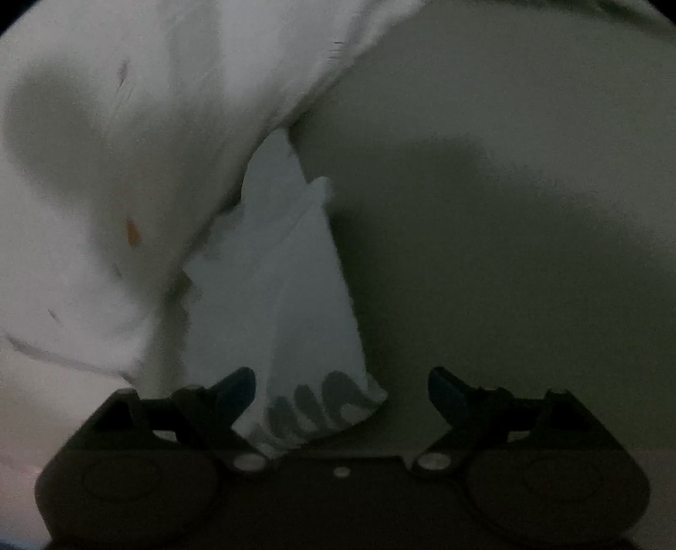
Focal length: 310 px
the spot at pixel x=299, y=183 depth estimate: 35.8 centimetres
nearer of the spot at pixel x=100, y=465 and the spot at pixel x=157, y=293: The spot at pixel x=100, y=465
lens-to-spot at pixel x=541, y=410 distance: 7.3 centimetres
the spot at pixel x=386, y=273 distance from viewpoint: 22.2 centimetres
